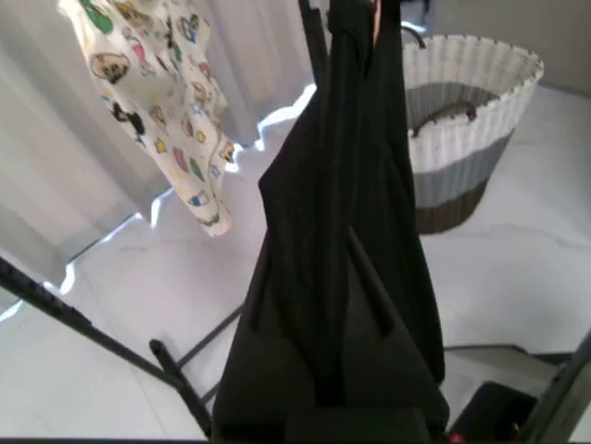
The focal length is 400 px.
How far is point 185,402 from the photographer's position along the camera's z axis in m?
1.085

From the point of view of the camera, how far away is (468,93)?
1190mm

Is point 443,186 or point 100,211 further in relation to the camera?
point 100,211

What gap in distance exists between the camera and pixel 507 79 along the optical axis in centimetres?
108.0

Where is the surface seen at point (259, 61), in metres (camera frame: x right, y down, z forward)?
(-0.141, -0.626, 1.554)

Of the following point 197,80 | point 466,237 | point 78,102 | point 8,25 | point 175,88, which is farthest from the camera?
point 466,237

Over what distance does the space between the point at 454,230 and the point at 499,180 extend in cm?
24.2

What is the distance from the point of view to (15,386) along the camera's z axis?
1253 mm

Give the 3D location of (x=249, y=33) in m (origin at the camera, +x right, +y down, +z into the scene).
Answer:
(-0.168, -0.683, 1.445)

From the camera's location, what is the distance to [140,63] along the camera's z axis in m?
0.509

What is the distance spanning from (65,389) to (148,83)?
3.695 feet

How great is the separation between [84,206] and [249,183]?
1.998ft

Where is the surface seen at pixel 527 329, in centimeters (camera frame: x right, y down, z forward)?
(59.4, 27.7, 105.6)

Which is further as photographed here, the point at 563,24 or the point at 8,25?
the point at 563,24

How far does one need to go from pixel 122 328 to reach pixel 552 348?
1252 mm

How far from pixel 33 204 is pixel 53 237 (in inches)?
6.19

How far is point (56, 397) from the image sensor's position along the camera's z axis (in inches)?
47.50

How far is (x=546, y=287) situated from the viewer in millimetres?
1109

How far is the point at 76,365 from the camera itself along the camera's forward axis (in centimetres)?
126.1

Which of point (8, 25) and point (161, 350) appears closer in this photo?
point (8, 25)

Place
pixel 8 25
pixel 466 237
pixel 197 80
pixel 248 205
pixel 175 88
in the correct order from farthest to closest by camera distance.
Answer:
pixel 248 205, pixel 466 237, pixel 8 25, pixel 197 80, pixel 175 88

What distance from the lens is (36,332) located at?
1.362m

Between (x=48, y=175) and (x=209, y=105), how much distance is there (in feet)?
2.124
